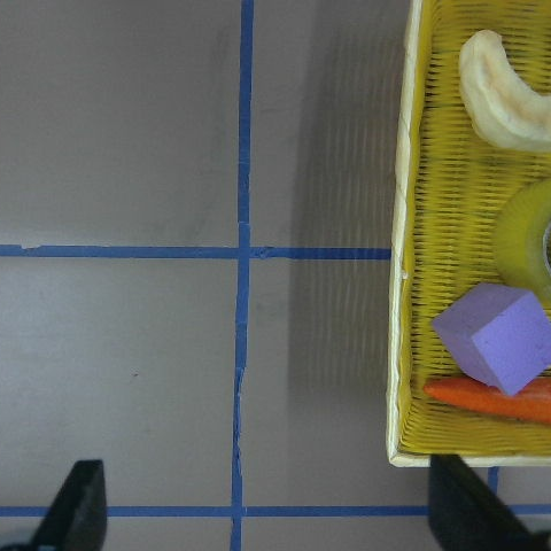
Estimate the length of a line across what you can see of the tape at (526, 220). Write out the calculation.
Real span ≈ 9.5 cm
Edges: (541, 181), (541, 299)
Span in pixels = 299 - 181 = 118 px
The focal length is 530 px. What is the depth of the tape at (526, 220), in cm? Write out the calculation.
Distance from the camera = focal length * real span / span in pixels = 530 * 9.5 / 118 = 42.7 cm
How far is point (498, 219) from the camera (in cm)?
45.2
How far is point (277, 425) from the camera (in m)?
0.47
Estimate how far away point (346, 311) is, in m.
0.46
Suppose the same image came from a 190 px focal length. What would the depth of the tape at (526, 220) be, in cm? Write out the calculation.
Distance from the camera = focal length * real span / span in pixels = 190 * 9.5 / 118 = 15.3 cm
